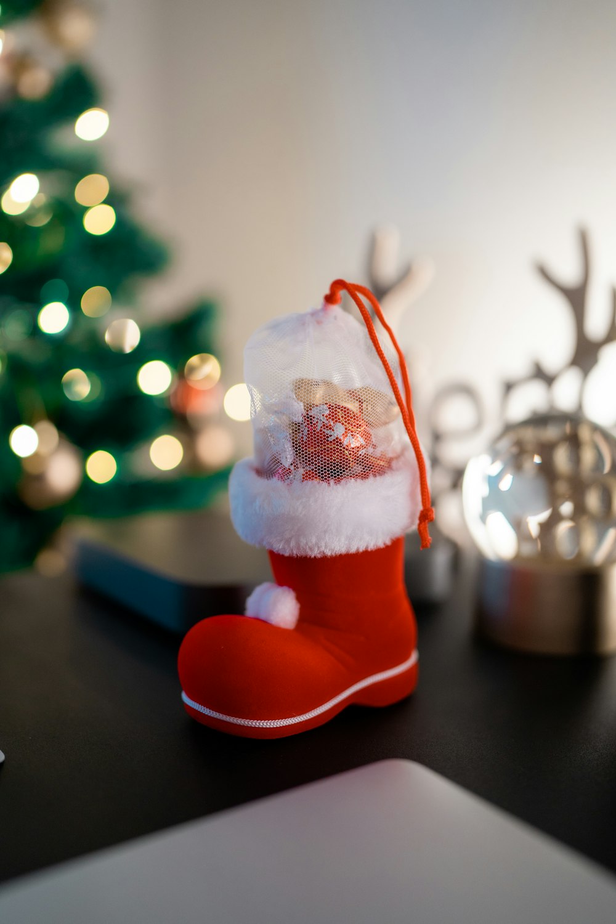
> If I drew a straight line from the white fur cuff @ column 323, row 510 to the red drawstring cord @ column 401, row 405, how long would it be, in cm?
Around 5.2 cm, point to point.
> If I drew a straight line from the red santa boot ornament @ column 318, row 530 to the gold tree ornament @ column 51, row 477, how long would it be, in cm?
Around 69.5 cm, point to point.
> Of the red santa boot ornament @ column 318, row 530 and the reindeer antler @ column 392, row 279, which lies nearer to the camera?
The red santa boot ornament, it seems.
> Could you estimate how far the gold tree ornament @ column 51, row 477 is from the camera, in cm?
Roughly 110.8 cm from the viewpoint.
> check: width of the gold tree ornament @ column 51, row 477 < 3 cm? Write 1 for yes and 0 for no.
0
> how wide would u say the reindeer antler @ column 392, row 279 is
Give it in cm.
Looks like 3.5 cm.
